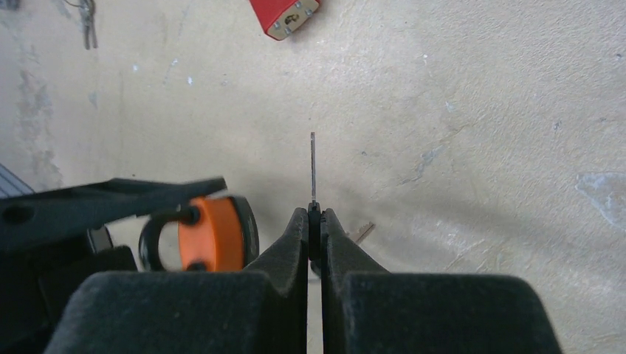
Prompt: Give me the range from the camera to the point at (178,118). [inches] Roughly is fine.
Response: Roughly 10 in from the viewpoint.

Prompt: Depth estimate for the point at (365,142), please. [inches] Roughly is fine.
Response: Approximately 7 in.

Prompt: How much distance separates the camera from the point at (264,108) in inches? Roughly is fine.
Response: 9 in.

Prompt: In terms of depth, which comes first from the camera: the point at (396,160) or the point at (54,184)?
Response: The nearer one is the point at (396,160).

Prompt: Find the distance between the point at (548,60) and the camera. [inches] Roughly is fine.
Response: Roughly 5 in.

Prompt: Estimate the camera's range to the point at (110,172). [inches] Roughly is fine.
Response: It's about 13 in away.

